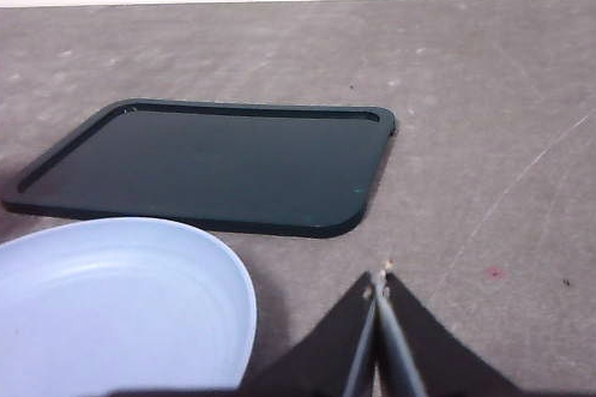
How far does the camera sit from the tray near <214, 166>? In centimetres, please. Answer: approximately 40.0 cm
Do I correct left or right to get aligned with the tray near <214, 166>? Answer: left
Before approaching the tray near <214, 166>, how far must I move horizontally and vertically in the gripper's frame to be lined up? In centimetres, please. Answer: left by 12.0 cm, down by 6.1 cm
